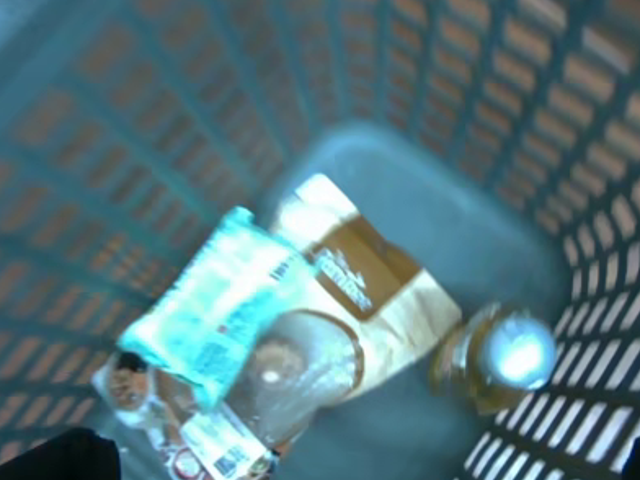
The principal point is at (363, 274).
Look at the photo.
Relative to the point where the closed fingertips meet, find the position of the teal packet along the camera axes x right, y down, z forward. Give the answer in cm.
[-8.4, -2.3, 25.9]
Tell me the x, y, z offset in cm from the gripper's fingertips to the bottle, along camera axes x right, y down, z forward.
[5.9, 0.0, 13.3]
